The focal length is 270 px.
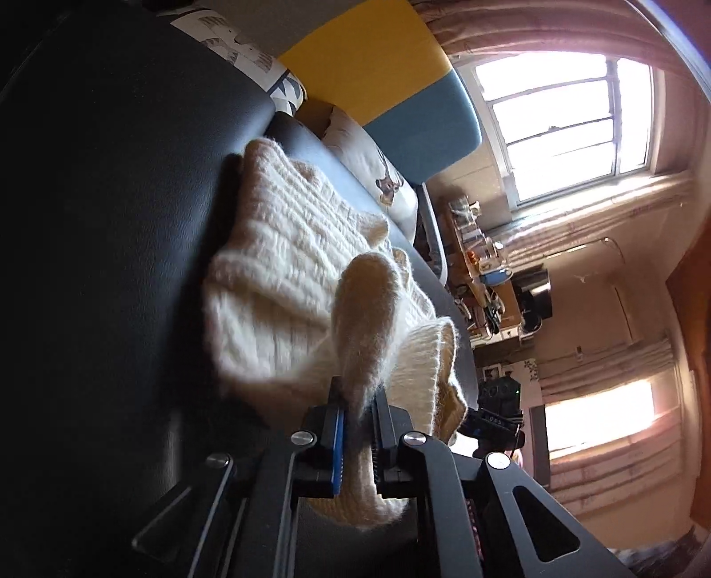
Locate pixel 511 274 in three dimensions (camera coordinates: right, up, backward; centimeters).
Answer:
(133.4, 30.7, -204.1)

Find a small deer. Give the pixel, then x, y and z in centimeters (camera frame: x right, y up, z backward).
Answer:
(388, 189), at (10.7, 39.2, -81.3)

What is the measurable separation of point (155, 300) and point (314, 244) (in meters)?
0.12

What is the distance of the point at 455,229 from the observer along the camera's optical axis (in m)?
1.33

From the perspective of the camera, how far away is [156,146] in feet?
0.45

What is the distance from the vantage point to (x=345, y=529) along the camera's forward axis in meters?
0.19

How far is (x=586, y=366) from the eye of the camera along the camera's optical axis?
2146 millimetres

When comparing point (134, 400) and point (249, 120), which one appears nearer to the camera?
point (134, 400)

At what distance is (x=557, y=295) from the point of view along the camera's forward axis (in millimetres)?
2508

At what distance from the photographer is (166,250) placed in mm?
139

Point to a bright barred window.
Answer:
(564,128)

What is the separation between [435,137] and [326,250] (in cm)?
95.4

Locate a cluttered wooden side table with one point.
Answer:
[478, 267]

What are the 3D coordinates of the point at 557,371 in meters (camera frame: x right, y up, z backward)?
(2.248, -0.666, -2.370)

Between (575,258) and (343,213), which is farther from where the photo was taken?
(575,258)

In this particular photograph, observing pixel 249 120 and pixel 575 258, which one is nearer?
pixel 249 120

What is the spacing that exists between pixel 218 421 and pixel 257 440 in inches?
1.24

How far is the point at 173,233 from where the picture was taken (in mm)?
145

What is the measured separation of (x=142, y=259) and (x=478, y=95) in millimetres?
1457

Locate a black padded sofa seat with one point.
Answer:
[111,214]

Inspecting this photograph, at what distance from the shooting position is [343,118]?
27.27 inches
